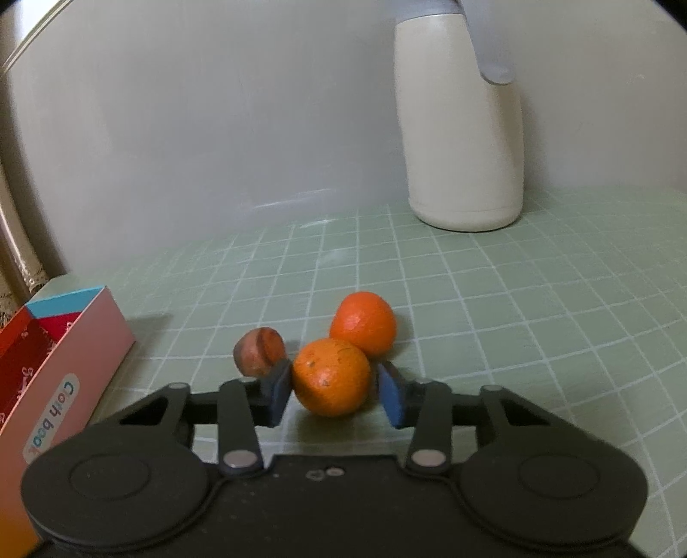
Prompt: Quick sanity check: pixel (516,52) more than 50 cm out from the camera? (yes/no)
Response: no

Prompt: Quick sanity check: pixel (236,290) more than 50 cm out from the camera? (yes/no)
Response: no

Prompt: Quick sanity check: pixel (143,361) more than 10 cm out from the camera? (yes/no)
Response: yes

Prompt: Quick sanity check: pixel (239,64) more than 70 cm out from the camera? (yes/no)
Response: no

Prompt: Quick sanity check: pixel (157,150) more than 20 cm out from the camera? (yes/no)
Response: yes

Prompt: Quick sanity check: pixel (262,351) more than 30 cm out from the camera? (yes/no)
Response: no

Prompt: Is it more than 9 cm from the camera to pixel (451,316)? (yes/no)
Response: yes

